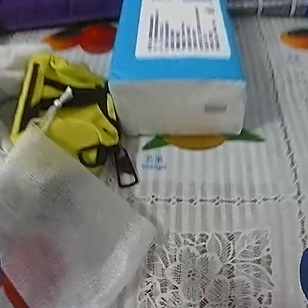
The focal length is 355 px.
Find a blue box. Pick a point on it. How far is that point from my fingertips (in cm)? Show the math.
Where the fingertips would meet: at (153, 239), depth ≈ 12.9 cm
Blue box: at (178, 55), depth ≈ 23.0 cm
Ahead = object depth - fingertip depth = 23.0 - 12.9 = 10.1 cm
Right of the fingertips ≈ 1.8 cm
Down from the fingertips ≈ -9.4 cm
Total distance = √(ahead² + right² + down²) = √(10.1² + 1.8² + (-9.4)²) = 13.9 cm
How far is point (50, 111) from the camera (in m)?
0.226
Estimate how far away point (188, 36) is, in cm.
24.3
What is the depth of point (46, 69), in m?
0.271
